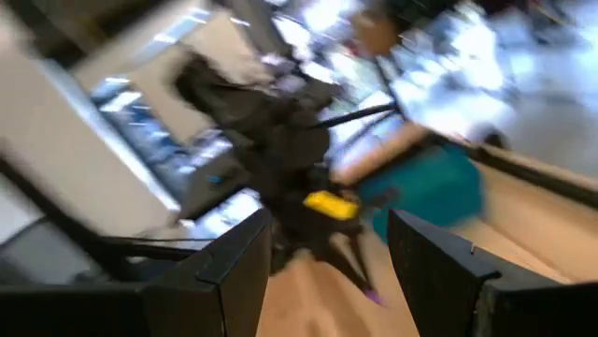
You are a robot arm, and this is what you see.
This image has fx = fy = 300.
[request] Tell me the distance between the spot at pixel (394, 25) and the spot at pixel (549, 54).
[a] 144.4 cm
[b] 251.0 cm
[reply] [a] 144.4 cm
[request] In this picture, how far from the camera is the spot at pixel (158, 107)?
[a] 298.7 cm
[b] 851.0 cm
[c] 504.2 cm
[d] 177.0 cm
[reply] [a] 298.7 cm
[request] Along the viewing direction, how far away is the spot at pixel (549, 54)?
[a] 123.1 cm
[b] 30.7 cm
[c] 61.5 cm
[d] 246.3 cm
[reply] [d] 246.3 cm
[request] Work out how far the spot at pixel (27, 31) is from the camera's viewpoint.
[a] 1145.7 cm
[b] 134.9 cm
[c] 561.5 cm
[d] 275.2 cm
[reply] [d] 275.2 cm
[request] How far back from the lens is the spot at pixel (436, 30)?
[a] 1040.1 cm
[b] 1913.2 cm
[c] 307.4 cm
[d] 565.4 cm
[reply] [c] 307.4 cm
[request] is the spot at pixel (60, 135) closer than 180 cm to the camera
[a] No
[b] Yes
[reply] [a] No
